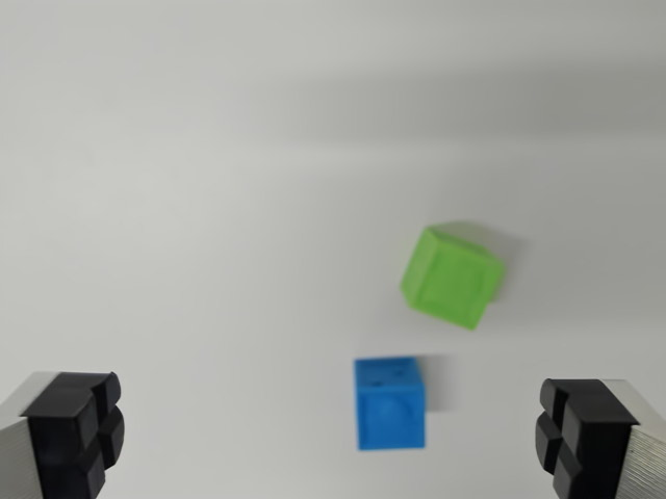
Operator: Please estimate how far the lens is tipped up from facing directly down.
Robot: about 12 deg
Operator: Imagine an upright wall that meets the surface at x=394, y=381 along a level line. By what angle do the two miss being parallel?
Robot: about 4 deg
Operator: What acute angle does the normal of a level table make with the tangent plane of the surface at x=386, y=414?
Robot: about 89 deg
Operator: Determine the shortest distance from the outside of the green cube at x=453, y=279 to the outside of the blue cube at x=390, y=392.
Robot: about 2 inches
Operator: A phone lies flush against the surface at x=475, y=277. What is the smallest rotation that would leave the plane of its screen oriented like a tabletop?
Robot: about 2 deg
